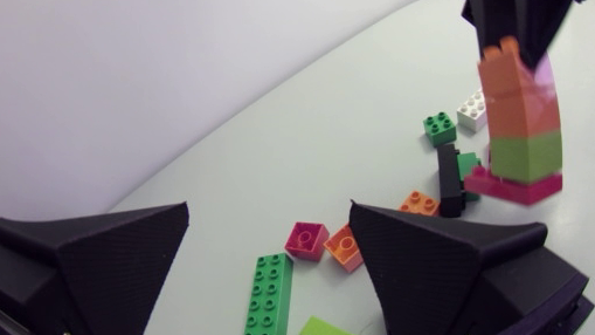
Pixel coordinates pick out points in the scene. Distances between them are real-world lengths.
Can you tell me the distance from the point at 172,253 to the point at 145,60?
0.559 metres

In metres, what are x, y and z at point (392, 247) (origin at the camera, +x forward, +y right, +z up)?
(0.080, 0.031, -0.026)

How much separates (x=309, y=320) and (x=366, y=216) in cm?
12.1

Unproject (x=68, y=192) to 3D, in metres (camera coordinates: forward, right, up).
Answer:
(0.524, -0.617, -0.089)

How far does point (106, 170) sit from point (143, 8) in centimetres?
41.0

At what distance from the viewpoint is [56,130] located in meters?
0.446

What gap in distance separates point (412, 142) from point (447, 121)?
0.170 feet

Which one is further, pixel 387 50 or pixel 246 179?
pixel 387 50

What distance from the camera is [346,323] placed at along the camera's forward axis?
18.9cm

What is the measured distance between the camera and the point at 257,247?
0.964 feet

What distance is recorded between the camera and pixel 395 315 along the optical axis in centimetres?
7.5

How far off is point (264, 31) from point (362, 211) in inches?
23.09

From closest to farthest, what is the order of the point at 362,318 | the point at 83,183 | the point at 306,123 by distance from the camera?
the point at 362,318 → the point at 306,123 → the point at 83,183

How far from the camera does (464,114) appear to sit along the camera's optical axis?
261 mm

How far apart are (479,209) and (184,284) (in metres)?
0.339

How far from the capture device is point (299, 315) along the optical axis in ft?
0.696

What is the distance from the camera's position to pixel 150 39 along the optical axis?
46.8cm

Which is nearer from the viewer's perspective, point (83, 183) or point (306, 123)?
point (306, 123)

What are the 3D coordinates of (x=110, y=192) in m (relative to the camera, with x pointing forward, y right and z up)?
(0.581, -0.494, -0.080)

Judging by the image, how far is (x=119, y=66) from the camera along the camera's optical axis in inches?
18.24

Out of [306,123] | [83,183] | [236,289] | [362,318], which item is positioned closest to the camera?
[362,318]

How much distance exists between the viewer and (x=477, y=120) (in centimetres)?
24.7

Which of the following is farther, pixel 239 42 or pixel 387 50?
pixel 239 42
